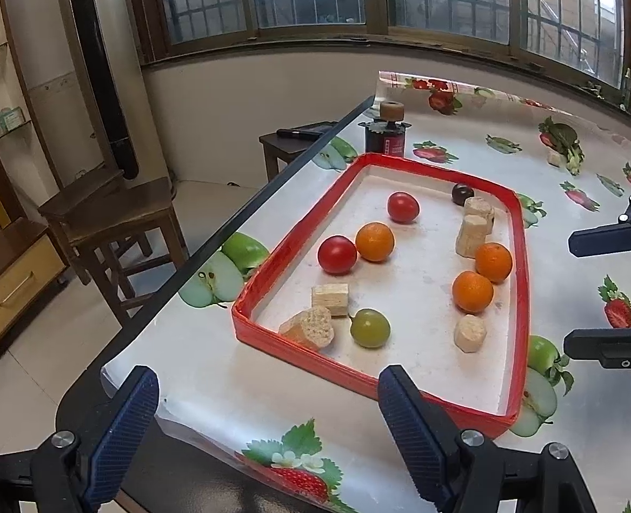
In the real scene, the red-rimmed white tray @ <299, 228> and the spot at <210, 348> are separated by 5.2 in, point to point.
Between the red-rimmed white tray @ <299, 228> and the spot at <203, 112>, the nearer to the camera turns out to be the red-rimmed white tray @ <299, 228>.
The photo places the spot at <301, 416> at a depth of 7.6 in.
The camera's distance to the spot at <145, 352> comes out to 8.1 in.
